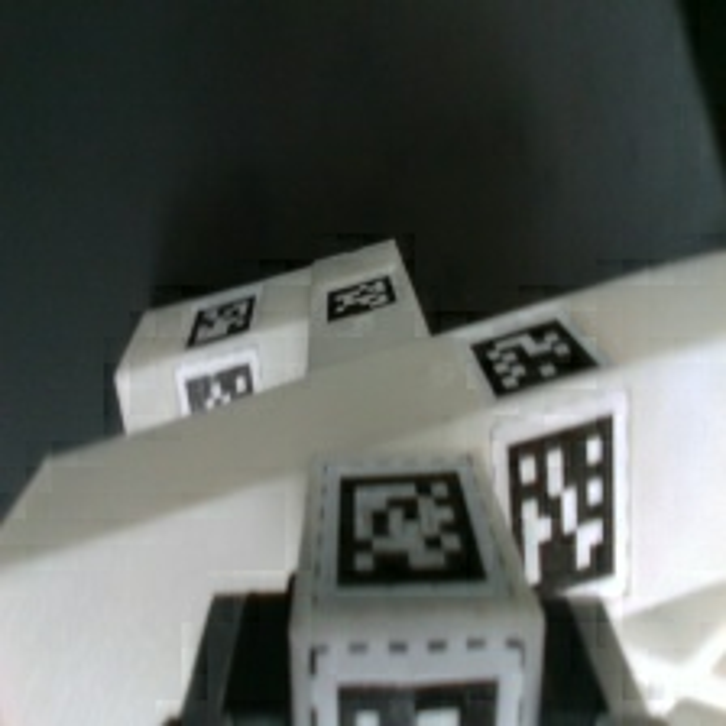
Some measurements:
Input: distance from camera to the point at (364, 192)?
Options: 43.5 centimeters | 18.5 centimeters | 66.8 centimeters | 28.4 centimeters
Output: 18.5 centimeters
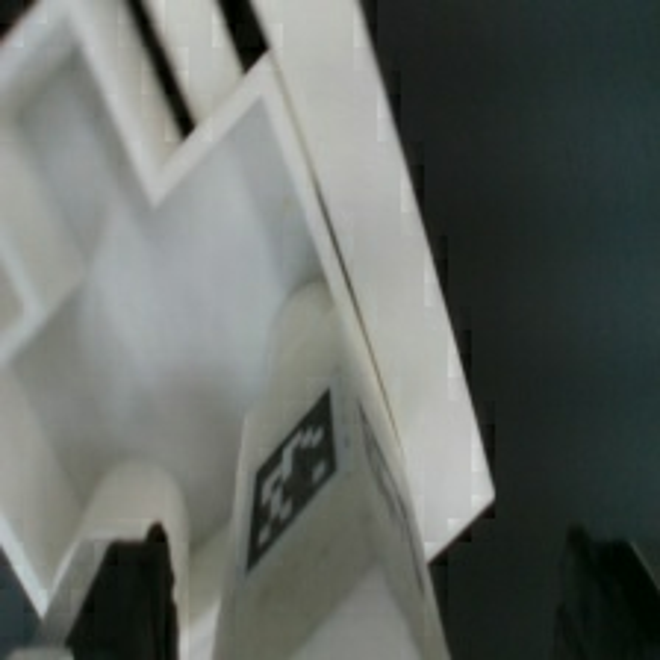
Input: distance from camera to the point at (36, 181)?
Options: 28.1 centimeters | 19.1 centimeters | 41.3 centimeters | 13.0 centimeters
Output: 13.0 centimeters
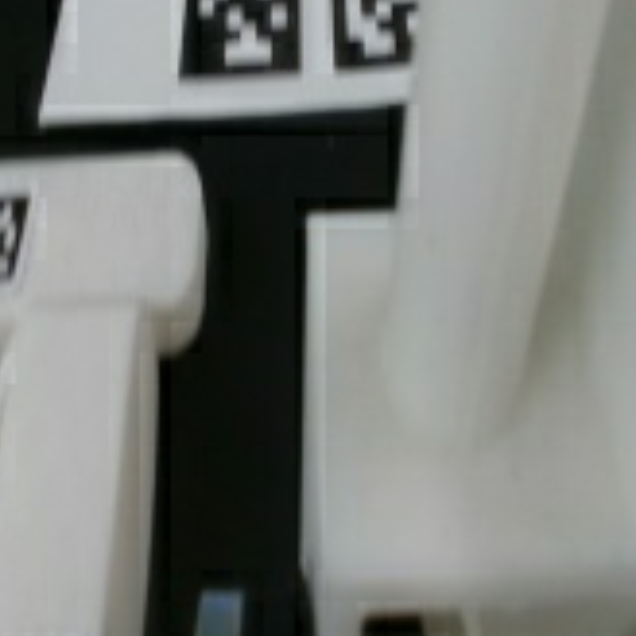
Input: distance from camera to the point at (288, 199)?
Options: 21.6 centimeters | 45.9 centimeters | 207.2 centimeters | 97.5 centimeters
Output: 21.6 centimeters
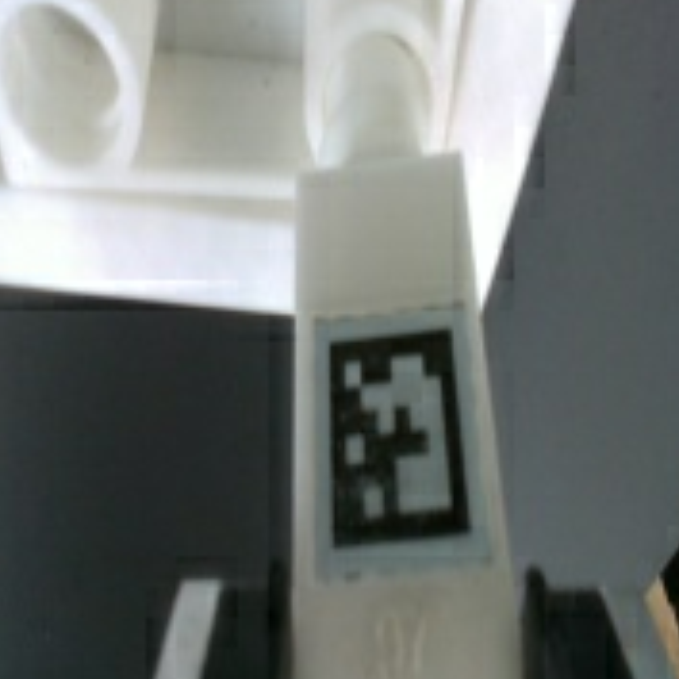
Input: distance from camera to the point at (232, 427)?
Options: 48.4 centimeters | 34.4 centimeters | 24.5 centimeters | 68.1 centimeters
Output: 24.5 centimeters
